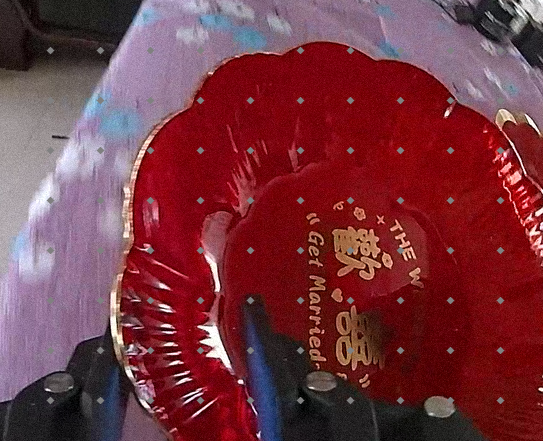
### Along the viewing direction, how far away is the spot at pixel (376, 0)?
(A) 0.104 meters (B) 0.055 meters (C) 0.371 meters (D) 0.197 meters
C

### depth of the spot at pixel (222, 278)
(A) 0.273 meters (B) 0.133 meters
B

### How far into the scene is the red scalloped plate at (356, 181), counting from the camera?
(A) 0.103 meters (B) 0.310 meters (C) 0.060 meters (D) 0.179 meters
D

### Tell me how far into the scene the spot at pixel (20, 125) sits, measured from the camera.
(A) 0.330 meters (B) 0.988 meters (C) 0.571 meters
B

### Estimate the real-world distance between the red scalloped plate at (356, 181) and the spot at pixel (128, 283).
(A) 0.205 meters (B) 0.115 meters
B

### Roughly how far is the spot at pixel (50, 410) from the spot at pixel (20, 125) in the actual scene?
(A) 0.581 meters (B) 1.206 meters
B

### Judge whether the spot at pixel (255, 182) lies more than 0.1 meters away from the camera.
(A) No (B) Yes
B

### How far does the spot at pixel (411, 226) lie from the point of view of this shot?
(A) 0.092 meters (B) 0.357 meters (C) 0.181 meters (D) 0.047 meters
C

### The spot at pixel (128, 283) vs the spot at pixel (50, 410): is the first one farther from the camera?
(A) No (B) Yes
B

